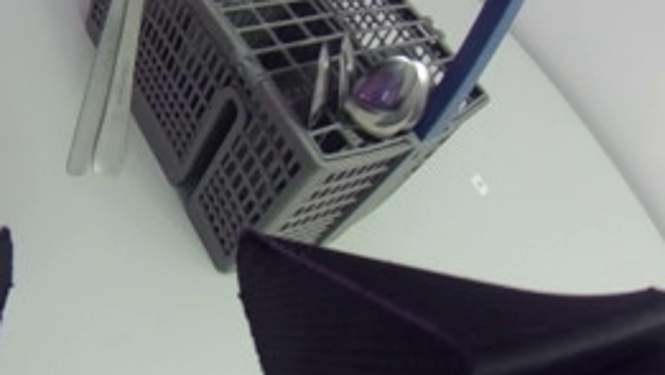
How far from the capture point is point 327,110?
0.256 meters

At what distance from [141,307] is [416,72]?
0.181m

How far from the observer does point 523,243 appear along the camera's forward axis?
0.480 metres

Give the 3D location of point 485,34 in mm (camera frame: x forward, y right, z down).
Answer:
(242, 69, -62)

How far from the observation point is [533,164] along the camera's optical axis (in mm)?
554

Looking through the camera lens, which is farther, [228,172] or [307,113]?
[228,172]

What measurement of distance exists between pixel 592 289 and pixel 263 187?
0.370 meters

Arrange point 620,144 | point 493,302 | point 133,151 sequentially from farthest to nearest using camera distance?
1. point 620,144
2. point 133,151
3. point 493,302

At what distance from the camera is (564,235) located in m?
0.517

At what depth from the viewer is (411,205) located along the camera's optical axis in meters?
0.435

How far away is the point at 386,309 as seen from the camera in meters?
0.070

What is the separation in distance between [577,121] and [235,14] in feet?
1.700

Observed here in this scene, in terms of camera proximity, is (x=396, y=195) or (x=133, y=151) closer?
(x=133, y=151)

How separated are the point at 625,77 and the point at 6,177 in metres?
0.649

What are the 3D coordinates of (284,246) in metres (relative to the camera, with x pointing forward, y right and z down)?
(0.108, -0.009, 0.011)

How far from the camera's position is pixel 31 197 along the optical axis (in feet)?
0.947

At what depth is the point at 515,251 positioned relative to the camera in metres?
0.468

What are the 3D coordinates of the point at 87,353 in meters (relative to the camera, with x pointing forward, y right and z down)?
(0.262, -0.115, 0.086)

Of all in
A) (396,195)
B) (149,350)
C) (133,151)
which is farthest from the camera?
(396,195)

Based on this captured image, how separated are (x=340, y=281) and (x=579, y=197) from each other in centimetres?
54.9

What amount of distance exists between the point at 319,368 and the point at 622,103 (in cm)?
66.9

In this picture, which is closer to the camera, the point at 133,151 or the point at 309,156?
the point at 309,156

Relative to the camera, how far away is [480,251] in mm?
446
